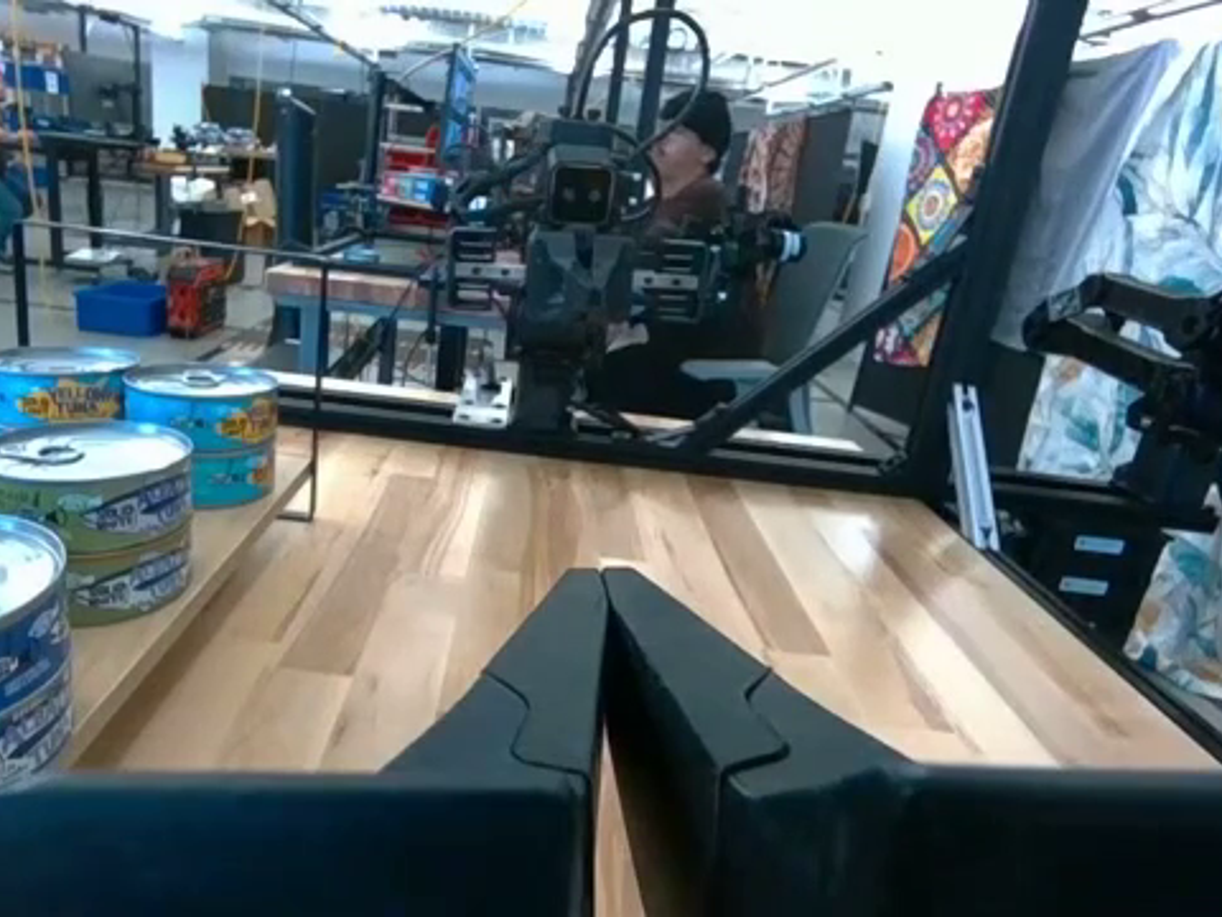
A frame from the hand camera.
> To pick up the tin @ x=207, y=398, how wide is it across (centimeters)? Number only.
8.0
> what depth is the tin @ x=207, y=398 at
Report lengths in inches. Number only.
17.8
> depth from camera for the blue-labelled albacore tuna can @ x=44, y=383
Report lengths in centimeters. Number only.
45.1
